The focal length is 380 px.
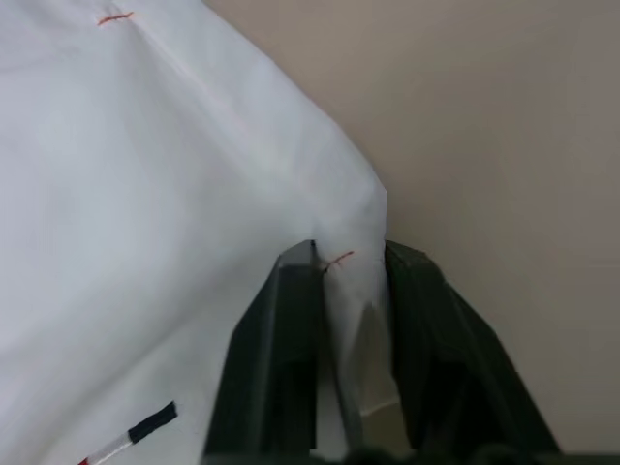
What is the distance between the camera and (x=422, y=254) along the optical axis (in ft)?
0.263

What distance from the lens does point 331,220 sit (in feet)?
0.297

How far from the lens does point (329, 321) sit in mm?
76

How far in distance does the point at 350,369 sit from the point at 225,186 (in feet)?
0.188

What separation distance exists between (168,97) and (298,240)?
2.25 inches

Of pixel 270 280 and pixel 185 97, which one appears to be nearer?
pixel 270 280

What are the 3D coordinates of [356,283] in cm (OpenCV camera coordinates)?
(1.0, 1.0, 7.8)

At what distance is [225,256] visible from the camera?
0.096m

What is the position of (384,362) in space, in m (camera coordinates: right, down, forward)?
(0.015, 0.025, 0.074)

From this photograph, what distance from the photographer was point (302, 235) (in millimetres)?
96

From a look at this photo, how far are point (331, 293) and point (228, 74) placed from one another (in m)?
0.069

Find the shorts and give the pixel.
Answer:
(146, 145)

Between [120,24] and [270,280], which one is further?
[120,24]

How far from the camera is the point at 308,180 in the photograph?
0.315 feet

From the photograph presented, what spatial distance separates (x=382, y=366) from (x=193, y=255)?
2.04 inches

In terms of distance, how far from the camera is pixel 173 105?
0.108 meters

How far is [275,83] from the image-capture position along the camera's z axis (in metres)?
0.103
